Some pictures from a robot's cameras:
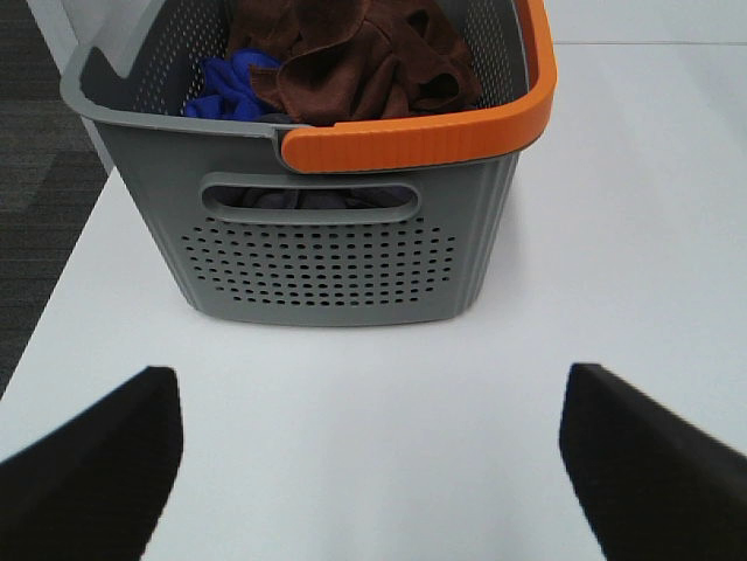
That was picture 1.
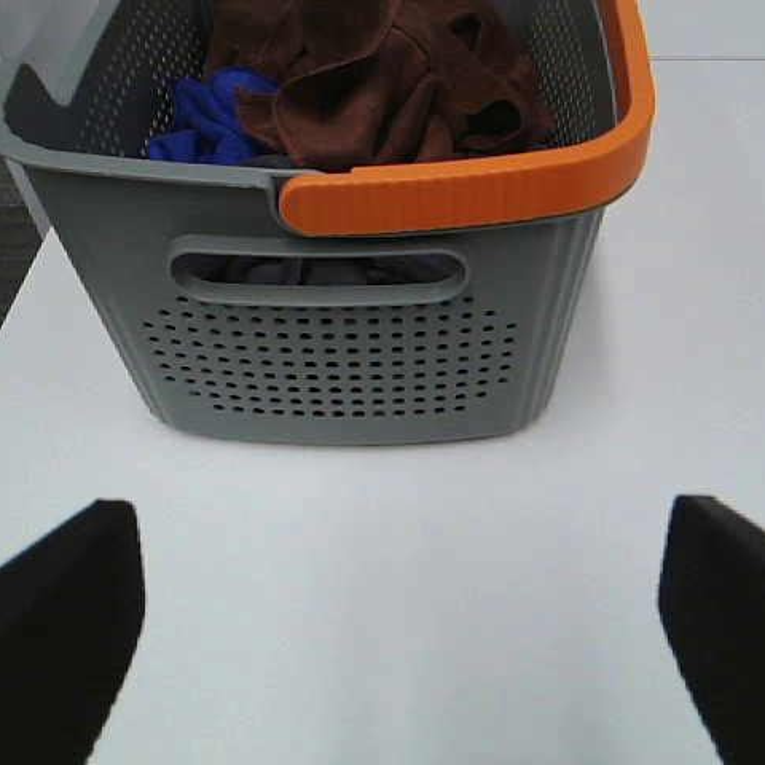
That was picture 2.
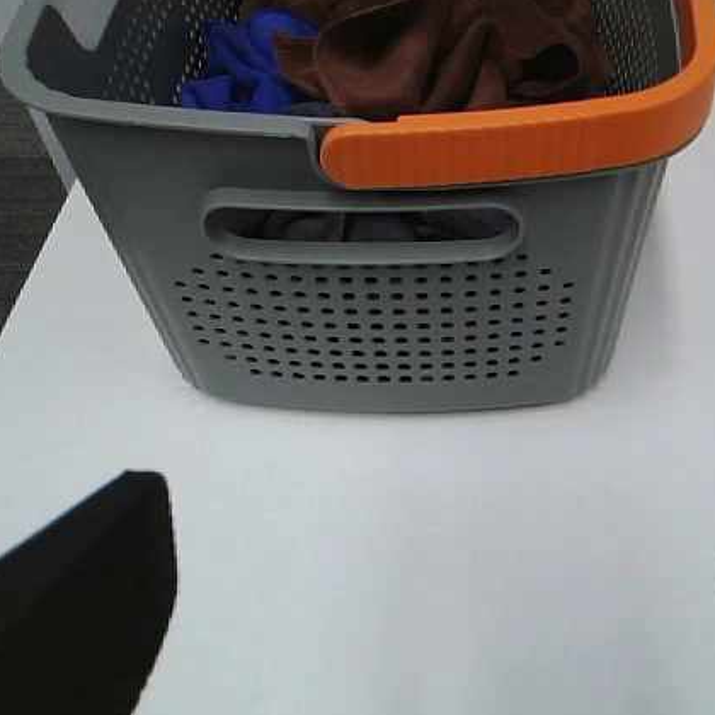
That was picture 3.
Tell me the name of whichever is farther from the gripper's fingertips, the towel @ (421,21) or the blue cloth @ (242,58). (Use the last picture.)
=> the blue cloth
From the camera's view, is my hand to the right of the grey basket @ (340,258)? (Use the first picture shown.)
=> yes
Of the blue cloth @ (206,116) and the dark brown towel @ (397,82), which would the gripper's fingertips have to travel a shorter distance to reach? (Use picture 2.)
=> the dark brown towel
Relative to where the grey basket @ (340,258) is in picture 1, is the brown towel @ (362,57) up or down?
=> up
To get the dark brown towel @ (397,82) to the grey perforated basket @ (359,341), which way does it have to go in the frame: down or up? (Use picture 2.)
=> down
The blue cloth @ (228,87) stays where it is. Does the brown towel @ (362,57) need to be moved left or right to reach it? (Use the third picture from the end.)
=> left
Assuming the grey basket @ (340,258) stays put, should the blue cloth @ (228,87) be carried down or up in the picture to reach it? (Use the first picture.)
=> down
